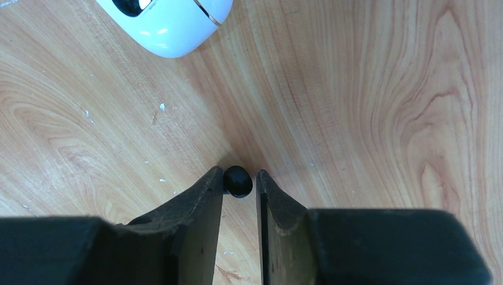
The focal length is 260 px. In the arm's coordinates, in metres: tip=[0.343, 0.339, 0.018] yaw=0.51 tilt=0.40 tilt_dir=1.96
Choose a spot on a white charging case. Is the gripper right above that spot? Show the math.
White charging case: pixel (170, 25)
Going straight down, the gripper lands at: (238, 171)
Offset right in the image ~ -0.023 m
Offset up in the image ~ 0.080 m
Image right, in the arm's axes = (cos(yaw), sin(yaw)) = (cos(0.51), sin(0.51)) = (0.873, 0.488)
Image up, in the arm's axes = (-sin(yaw), cos(yaw)) = (-0.488, 0.873)
Move = offset right * image right + offset up * image up = -0.023 * (0.873, 0.488) + 0.080 * (-0.488, 0.873) = (-0.059, 0.059) m
Target = tip + move = (0.343, 0.339) + (-0.059, 0.059) = (0.284, 0.398) m
Length of the move = sqrt((-0.059)**2 + 0.059**2) = 0.083 m
Lined up (within 0.02 m)? 0.083 >= 0.02, so no
